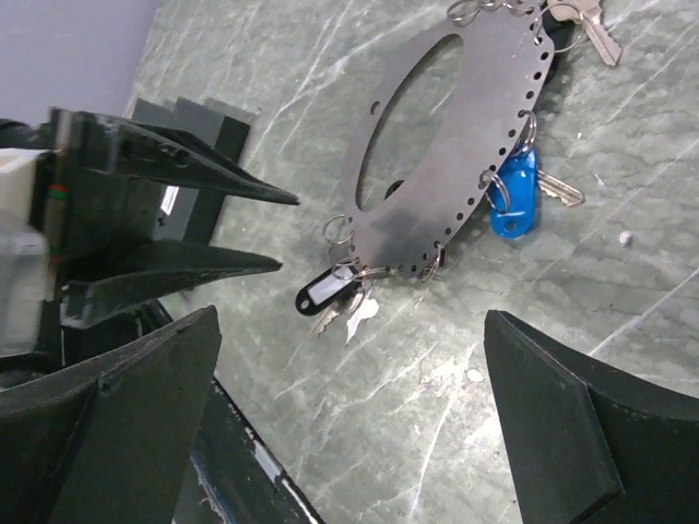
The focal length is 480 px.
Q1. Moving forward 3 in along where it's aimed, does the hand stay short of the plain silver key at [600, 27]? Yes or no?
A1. yes

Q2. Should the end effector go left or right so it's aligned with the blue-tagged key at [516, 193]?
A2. right

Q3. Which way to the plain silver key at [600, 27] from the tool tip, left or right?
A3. right

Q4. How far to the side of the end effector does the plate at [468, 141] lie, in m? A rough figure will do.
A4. right: 0.06 m

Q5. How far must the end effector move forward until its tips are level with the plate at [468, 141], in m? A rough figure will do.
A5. about 0.13 m

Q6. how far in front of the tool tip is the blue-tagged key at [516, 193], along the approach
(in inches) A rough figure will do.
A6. about 4 in

